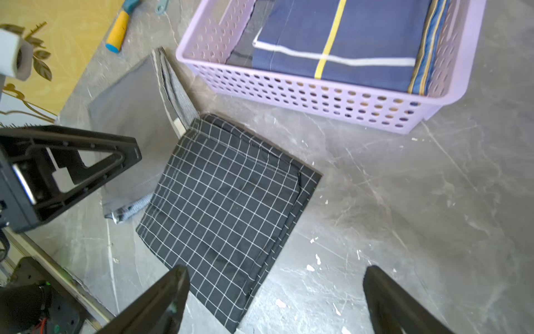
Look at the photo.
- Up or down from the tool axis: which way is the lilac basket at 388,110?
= up
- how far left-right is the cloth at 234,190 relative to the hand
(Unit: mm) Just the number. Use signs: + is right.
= -57
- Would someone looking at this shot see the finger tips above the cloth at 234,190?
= no
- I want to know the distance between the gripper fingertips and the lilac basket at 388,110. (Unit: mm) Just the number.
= 193
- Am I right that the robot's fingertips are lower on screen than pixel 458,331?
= no
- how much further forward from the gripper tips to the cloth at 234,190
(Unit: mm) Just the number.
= 169
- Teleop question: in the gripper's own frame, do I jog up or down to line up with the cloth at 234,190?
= down
